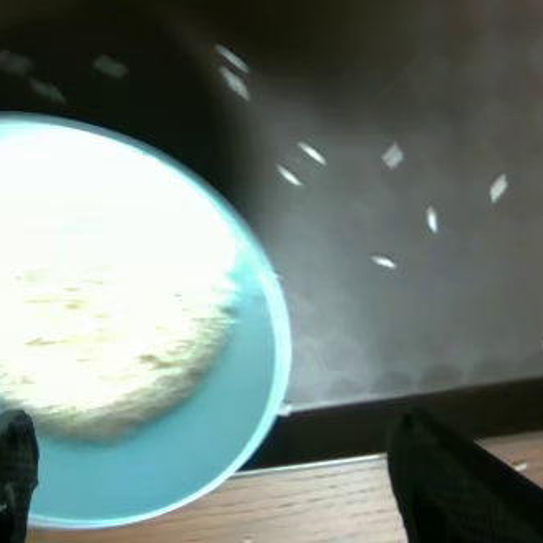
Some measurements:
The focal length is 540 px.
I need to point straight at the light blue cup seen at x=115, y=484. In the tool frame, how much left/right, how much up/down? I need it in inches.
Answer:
1.1 inches to the left, 2.6 inches down
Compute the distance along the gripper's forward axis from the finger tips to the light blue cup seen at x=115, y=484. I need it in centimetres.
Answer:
4.5 centimetres
